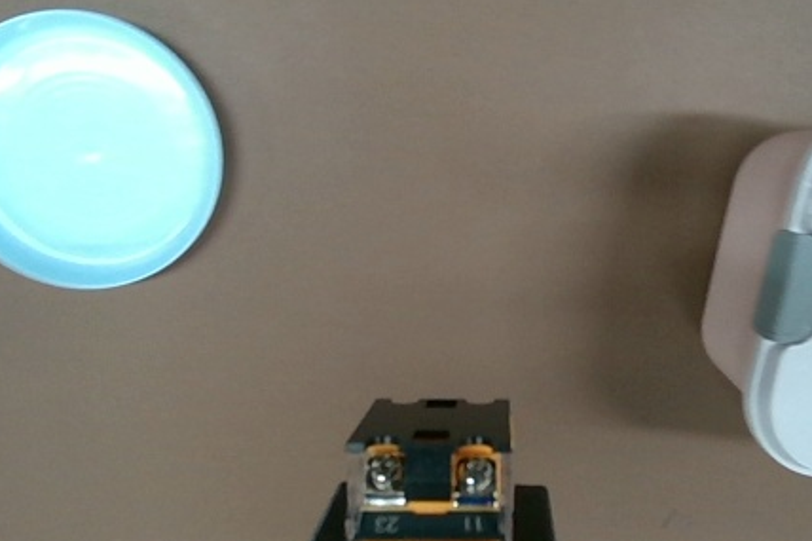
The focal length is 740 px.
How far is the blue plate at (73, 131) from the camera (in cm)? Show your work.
Physical size ≈ 18.5 cm
Edges: (75, 12), (75, 287)
Apparent size = 287 − 12 = 275 px
Distance = focal length × physical size / apparent size = 740 × 18.5 / 275 = 49.8 cm
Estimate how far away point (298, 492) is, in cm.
58.3
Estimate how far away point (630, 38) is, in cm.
53.6
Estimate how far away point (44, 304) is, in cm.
52.9
